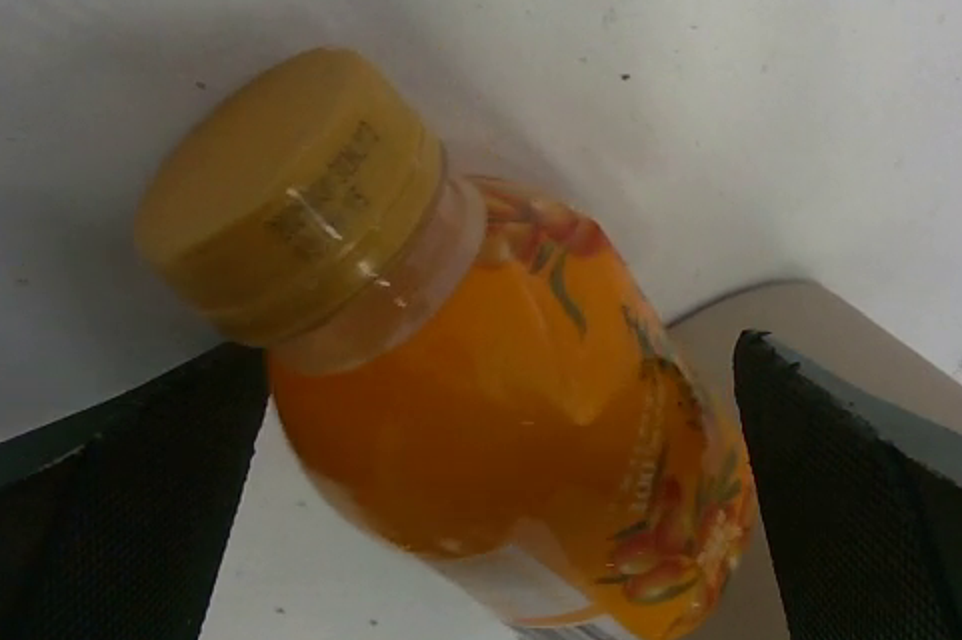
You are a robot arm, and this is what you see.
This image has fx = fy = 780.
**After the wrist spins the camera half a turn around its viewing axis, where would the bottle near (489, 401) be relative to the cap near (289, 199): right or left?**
left

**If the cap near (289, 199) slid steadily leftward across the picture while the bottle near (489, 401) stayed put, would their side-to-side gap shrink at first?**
no

